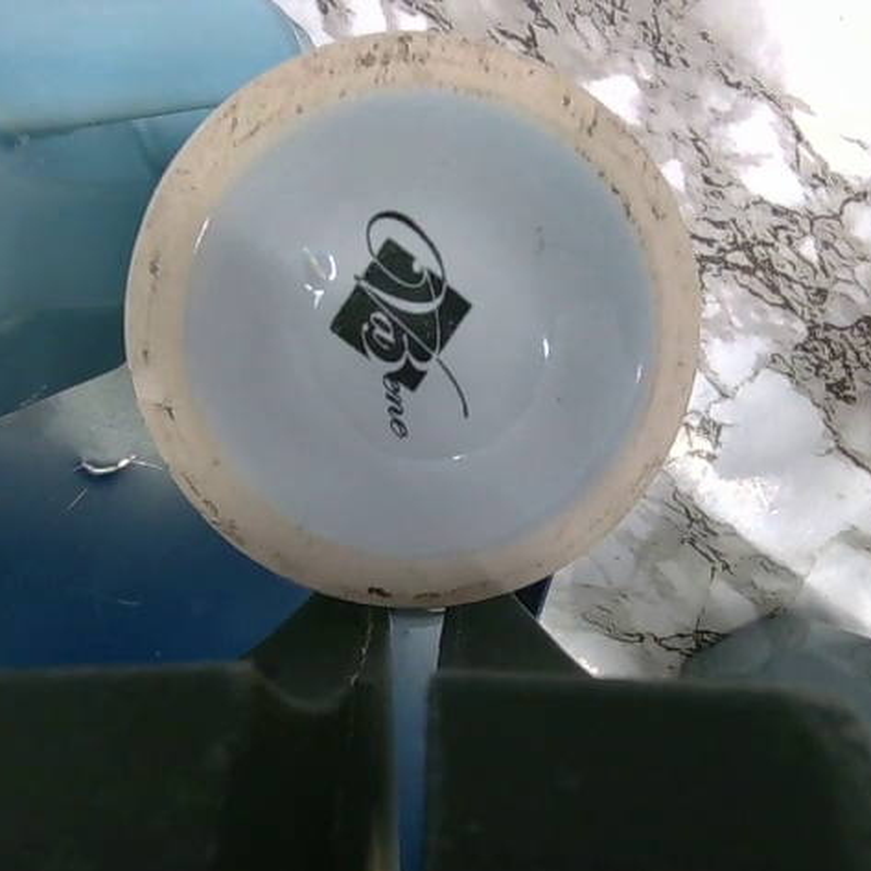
Input: Tell me how wide the mug seen at (413, 308) is.
(A) 70 millimeters (B) 147 millimeters
Output: A
Input: What is the depth value of the mug seen at (413, 308)?
(A) 93 millimeters (B) 438 millimeters (C) 951 millimeters (D) 202 millimeters
Output: A
